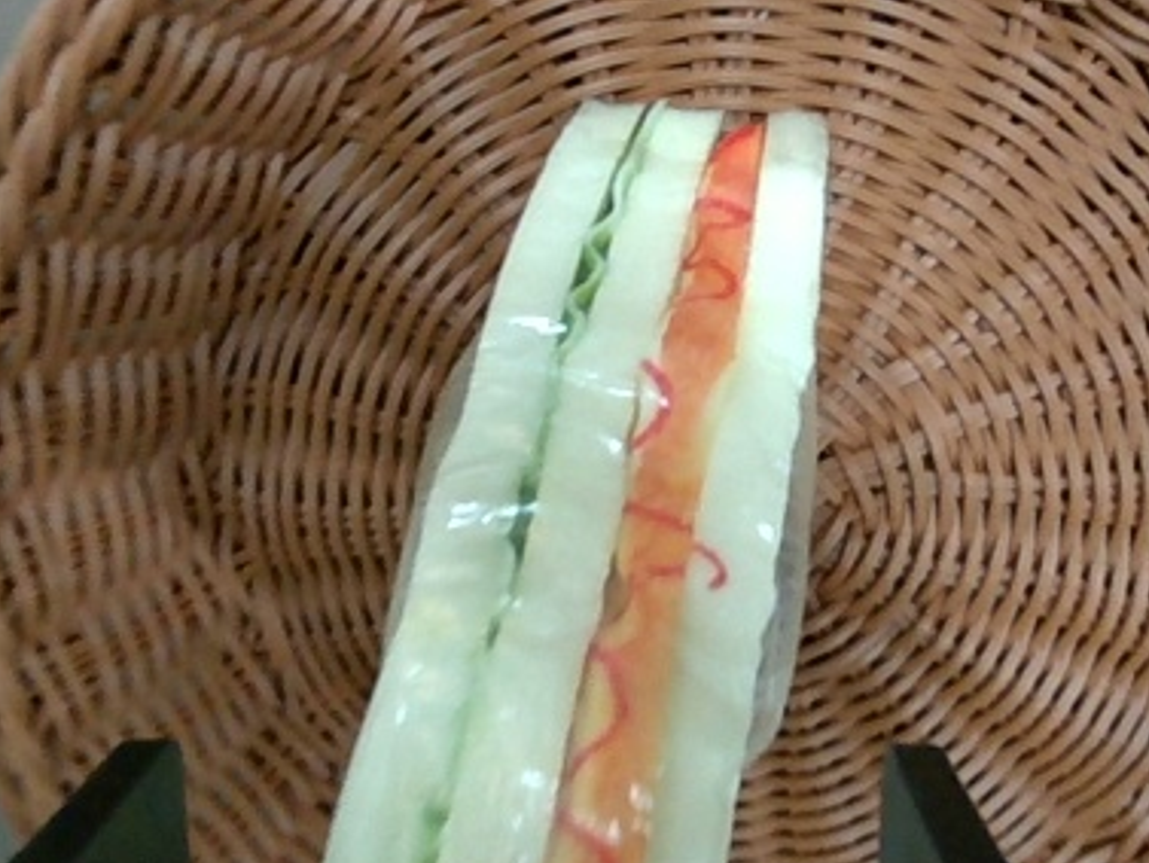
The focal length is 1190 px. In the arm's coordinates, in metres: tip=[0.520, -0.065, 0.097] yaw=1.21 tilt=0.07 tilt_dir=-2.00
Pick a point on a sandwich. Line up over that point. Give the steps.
Sandwich: at (604, 641)
Going straight down, the gripper lands at: (542, 763)
Offset right in the picture ~ 0.009 m
Offset up in the picture ~ 0.021 m
Picture right, in the arm's axes = (cos(yaw), sin(yaw)) = (cos(1.21), sin(1.21)) = (0.353, 0.936)
Picture up, in the arm's axes = (-sin(yaw), cos(yaw)) = (-0.936, 0.353)
Move = offset right * picture right + offset up * picture up = 0.009 * (0.353, 0.936) + 0.021 * (-0.936, 0.353) = (-0.016, 0.016) m
Target = tip + move = (0.520, -0.065) + (-0.016, 0.016) = (0.504, -0.049) m
Length of the move = sqrt((-0.016)**2 + 0.016**2) = 0.023 m
Lined up before moving (within 0.02 m)? 0.023 >= 0.02, so no
